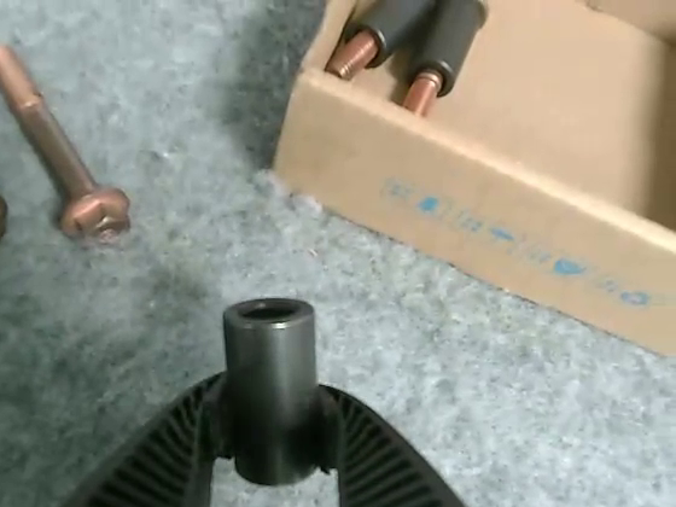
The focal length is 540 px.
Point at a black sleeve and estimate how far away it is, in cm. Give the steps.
Pixel: (269, 343)
Edge pixels: (277, 298), (277, 484)
Size in pixels = 484 - 298 = 186 px
Physical size: about 3.9 cm
Distance = focal length * physical size / size in pixels = 540 * 3.9 / 186 = 11.3 cm
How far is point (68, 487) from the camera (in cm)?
13.6
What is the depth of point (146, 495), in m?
0.088
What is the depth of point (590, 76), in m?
0.227
